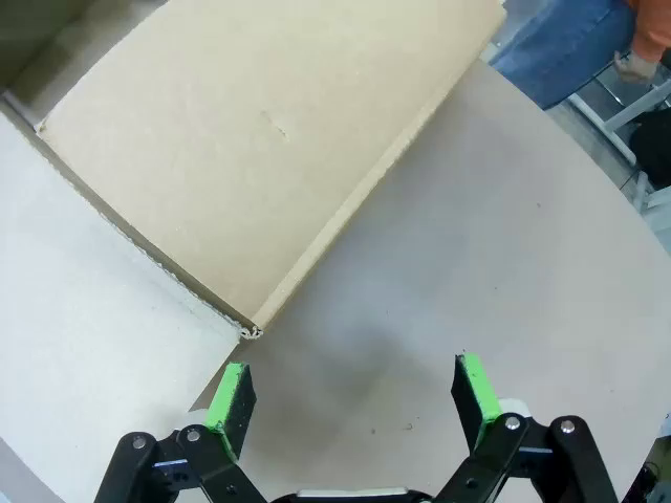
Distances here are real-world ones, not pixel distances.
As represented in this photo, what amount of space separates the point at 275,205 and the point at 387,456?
19.6 cm

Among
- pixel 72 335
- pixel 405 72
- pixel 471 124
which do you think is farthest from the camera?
pixel 471 124

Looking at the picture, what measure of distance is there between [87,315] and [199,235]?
0.216ft

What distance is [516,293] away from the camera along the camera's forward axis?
0.272 m

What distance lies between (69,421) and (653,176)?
2.148 meters

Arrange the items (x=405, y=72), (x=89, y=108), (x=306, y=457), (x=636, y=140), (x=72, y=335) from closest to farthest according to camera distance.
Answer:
(x=89, y=108) < (x=72, y=335) < (x=405, y=72) < (x=306, y=457) < (x=636, y=140)

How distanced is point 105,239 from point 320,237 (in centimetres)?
9.3

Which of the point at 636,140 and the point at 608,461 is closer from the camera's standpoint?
the point at 608,461

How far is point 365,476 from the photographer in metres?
0.238

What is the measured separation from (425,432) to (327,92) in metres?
0.227

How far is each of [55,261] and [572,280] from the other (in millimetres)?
360

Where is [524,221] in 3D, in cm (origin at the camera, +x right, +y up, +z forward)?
(15.3, 3.2, 28.2)

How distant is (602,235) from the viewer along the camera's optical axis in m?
0.293

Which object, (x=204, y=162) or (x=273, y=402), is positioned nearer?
(x=204, y=162)

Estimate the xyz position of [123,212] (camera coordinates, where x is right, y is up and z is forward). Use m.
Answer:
(-0.078, 0.018, 0.123)

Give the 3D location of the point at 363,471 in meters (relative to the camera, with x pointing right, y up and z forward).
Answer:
(0.019, -0.148, 0.238)

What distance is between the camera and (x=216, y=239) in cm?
13.6

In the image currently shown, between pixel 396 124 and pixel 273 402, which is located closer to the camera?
pixel 396 124

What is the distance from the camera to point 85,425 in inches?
5.13

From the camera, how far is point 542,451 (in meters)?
0.084

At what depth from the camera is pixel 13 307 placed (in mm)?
132

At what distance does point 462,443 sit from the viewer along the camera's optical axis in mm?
249

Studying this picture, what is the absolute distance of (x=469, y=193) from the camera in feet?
0.914
